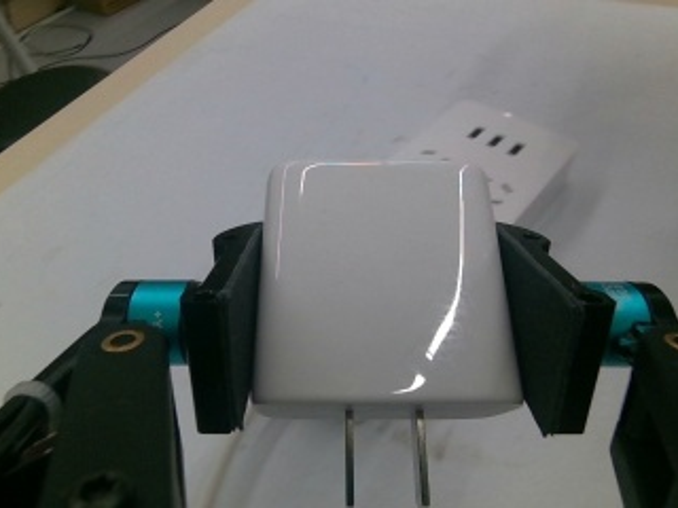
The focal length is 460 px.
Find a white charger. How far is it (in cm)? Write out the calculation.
Location: (386, 331)
Opposite edges: (257, 333), (509, 333)
Size in the image = 509 - 257 = 252 px
True size: about 4.9 cm
Depth = focal length * true size / size in the image = 460 * 4.9 / 252 = 8.9 cm
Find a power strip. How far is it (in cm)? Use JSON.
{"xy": [479, 136], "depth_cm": 29.2}
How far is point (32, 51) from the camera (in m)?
2.101
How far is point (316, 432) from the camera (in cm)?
21.5
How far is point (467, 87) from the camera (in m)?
0.379
